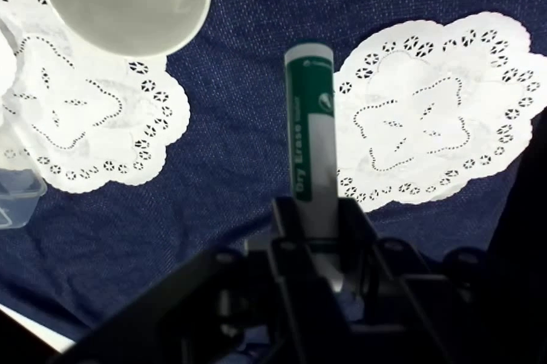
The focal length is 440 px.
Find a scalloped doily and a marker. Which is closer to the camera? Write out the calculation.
Scalloped doily: pixel (445, 87), depth ≈ 41.2 cm
Marker: pixel (308, 58), depth ≈ 17.0 cm
Compare the depths: 17.0 < 41.2
Closer to the camera: marker
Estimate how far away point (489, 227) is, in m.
0.595
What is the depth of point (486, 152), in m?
0.479
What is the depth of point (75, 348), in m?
0.088
